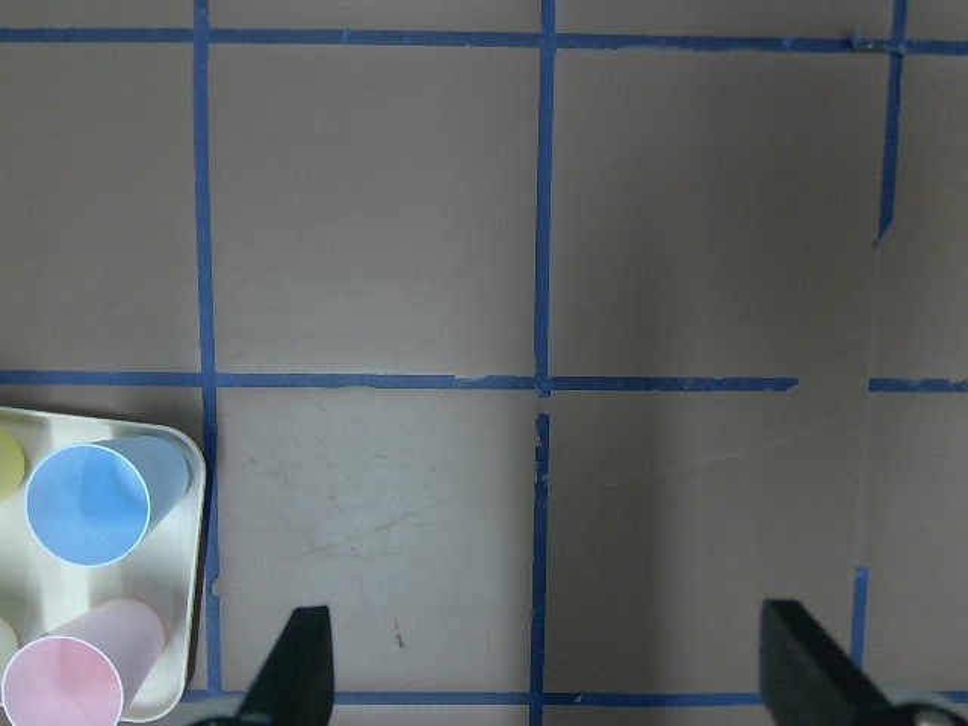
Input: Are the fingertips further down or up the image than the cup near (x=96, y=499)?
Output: down
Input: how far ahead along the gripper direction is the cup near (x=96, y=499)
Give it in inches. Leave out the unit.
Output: 12.0
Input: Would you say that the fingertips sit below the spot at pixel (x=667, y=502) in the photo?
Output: yes
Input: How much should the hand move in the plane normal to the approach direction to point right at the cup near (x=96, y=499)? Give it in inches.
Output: left by 11.0 / down by 2.7
